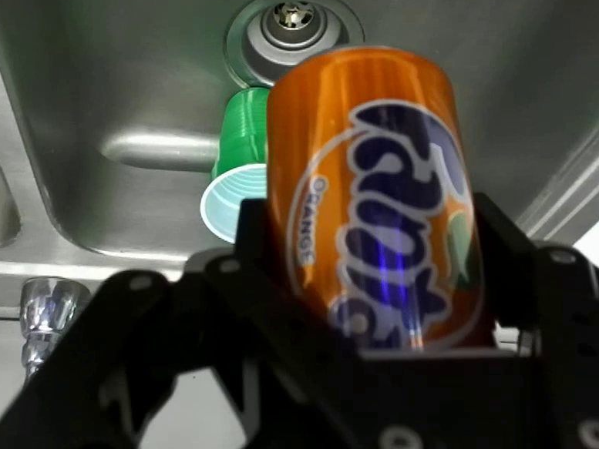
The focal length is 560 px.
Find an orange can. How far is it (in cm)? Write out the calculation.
Pixel: (369, 125)
Endpoints: (269, 219), (470, 188)
Size in the image = √((470 - 269)² + (219 - 188)²) = 203 px
True size ≈ 5.1 cm
Depth = focal length × true size / size in the image = 560 × 5.1 / 203 = 14.1 cm
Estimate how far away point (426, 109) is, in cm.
14.3
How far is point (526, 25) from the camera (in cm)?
41.1
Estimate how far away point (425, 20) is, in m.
0.432
